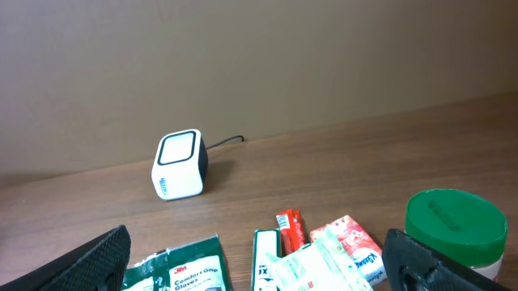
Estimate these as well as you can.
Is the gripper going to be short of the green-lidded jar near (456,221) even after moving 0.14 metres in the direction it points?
No
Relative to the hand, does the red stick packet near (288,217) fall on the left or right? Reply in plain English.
Relative to the end effector, the red stick packet near (288,217) falls on the right.
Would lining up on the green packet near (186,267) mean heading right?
No
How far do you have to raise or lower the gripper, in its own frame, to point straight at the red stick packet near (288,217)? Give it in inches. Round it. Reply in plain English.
The gripper's vertical error to the red stick packet near (288,217), expressed in its own frame, is 7 inches down.
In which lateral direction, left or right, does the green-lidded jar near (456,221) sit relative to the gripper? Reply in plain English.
The side of the gripper that the green-lidded jar near (456,221) is on is the right.
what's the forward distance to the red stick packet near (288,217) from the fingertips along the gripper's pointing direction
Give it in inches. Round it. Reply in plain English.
The along-axis distance from the fingertips to the red stick packet near (288,217) works out to 8 inches.
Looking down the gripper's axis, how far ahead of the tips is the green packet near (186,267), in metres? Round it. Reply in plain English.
The approach depth from the fingertips to the green packet near (186,267) is about 0.15 metres.
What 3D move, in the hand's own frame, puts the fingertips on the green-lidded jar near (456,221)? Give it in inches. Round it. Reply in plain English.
The fingertips will meet the green-lidded jar near (456,221) after a gripper-frame move of 5 inches right, 2 inches down and 3 inches forward.
